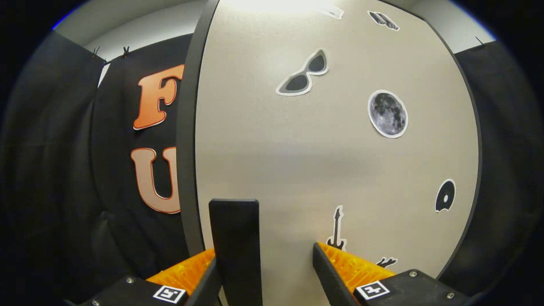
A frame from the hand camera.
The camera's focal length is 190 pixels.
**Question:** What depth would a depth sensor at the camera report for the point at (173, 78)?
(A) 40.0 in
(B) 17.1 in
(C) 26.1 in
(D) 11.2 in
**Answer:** C

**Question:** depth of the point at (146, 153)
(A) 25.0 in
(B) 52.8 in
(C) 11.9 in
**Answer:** A

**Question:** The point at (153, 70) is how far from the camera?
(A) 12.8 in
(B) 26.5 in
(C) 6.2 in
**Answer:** B

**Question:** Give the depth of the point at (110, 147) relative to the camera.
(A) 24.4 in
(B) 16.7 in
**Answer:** A

